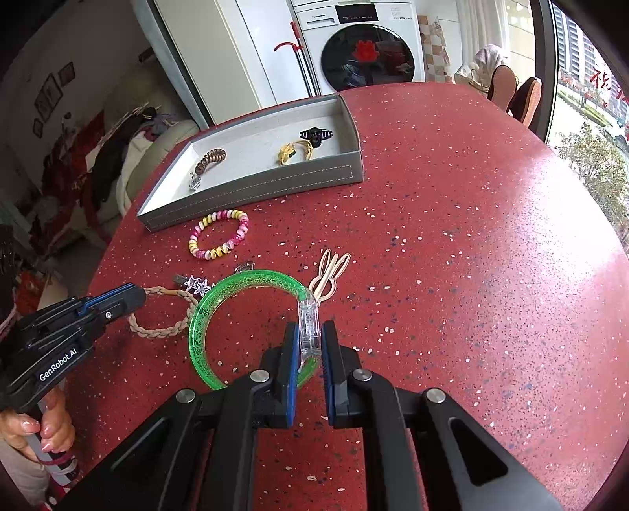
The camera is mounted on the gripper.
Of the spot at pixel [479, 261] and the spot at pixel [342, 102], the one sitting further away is the spot at pixel [342, 102].
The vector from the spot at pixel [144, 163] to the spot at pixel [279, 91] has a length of 83.9 cm.
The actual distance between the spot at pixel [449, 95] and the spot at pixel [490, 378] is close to 49.9 cm.
